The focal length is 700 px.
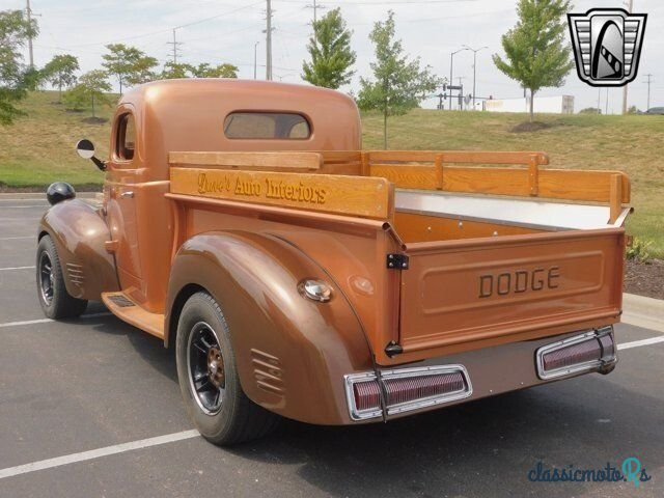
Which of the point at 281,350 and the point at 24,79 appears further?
the point at 24,79

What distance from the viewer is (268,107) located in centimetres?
512

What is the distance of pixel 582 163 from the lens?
25156mm

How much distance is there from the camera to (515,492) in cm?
308

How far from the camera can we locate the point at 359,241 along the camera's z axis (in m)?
2.90

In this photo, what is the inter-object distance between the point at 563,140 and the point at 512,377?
93.3 ft

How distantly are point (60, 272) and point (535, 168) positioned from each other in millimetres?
3797

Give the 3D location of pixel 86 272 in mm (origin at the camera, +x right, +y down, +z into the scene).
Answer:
(-1880, 179, 5352)

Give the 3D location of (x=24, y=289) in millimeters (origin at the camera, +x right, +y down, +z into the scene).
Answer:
(-3242, 432, 7359)

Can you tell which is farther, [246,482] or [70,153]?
[70,153]

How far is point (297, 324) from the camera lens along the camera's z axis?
2898mm

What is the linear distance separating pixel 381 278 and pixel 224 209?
1274 mm

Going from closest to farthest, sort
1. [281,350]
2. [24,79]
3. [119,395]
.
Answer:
[281,350] → [119,395] → [24,79]

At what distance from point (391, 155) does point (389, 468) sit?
2.71m

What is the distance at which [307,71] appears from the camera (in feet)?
96.0

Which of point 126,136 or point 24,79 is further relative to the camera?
point 24,79

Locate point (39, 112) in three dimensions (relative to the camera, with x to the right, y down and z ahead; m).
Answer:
(-15.96, -7.45, 38.16)

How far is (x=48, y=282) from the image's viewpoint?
6.23 m

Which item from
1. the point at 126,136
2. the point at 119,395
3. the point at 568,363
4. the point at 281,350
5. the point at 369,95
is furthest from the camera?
the point at 369,95

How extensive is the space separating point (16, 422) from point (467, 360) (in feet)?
8.21

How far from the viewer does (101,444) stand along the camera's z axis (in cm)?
356

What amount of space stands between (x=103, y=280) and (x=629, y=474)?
12.5ft

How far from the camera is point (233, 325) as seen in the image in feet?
10.5
